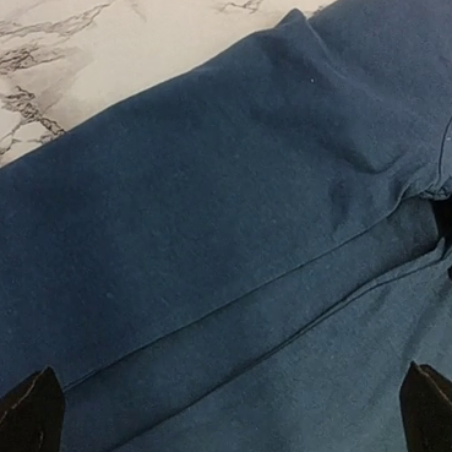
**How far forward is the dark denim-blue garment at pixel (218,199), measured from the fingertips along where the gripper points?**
4.4 in

